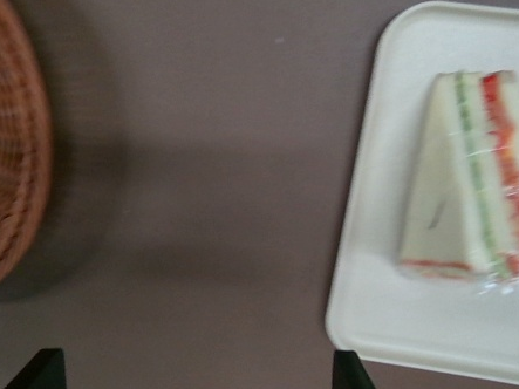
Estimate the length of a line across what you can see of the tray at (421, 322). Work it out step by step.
Actual size ≈ 27.2 cm
Edge pixels: (464, 375), (502, 10)
Size in pixels = √((502 − 464)² + (375 − 10)²) = 367 px
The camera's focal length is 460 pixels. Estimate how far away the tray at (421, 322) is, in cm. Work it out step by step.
Depth = focal length × actual size / size in pixels = 460 × 27.2 / 367 = 34.1 cm
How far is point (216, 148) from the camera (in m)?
0.343
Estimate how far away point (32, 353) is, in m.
0.410
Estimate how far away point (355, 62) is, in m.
0.316
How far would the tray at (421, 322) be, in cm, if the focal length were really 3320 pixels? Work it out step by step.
Depth = focal length × actual size / size in pixels = 3320 × 27.2 / 367 = 246.1 cm
